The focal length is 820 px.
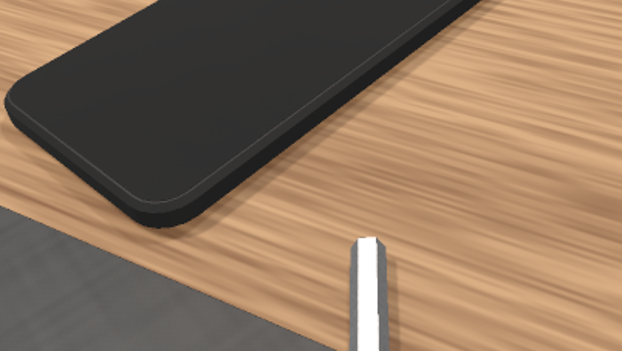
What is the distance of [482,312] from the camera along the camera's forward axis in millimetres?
160

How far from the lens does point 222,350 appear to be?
16.1 centimetres

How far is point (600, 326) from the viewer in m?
0.15

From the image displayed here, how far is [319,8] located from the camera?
0.23 meters

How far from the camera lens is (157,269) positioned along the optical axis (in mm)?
177

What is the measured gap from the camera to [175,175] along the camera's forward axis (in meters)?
0.18

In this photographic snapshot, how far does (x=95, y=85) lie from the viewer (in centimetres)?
21.3

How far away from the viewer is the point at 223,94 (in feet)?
0.67

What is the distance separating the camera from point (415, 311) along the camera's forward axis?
0.532ft

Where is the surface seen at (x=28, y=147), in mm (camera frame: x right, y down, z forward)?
(-73, -7, 211)
